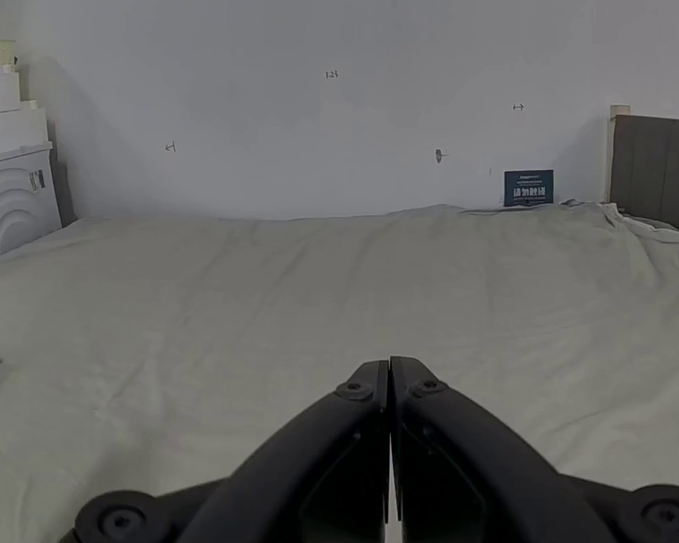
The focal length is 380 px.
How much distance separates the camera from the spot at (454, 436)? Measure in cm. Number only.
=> 7.1
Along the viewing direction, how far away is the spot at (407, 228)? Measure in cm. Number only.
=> 103.4
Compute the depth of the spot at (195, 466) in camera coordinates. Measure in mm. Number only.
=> 386
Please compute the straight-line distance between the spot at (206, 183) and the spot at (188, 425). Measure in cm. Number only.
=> 108.3
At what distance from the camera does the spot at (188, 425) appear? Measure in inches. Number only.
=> 17.4
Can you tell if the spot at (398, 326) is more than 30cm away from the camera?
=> yes
